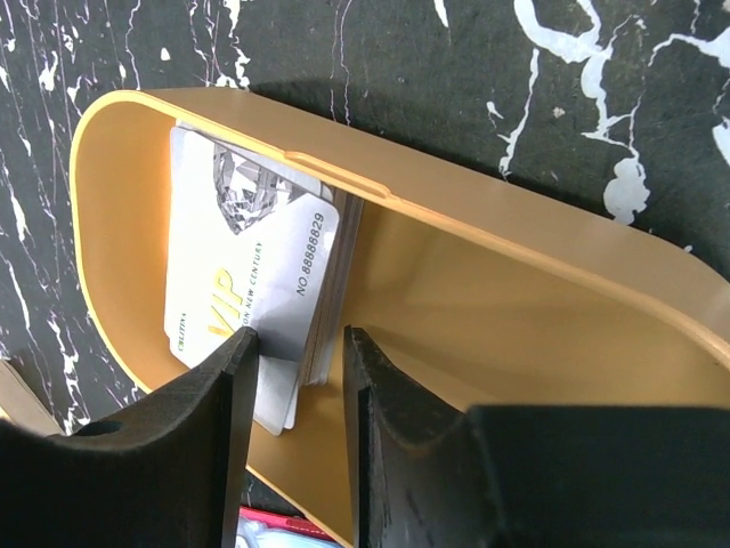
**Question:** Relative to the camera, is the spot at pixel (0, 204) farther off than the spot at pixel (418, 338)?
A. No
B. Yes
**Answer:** B. Yes

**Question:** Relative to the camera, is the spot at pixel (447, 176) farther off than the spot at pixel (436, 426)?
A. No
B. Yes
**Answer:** B. Yes

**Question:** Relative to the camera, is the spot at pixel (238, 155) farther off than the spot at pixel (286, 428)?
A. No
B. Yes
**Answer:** A. No

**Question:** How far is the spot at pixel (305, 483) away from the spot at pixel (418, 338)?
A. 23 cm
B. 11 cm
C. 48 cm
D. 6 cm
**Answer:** D. 6 cm

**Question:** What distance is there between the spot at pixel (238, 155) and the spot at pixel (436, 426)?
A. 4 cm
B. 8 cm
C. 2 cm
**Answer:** B. 8 cm

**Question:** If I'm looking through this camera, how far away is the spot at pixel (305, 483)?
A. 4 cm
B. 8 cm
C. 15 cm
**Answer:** C. 15 cm

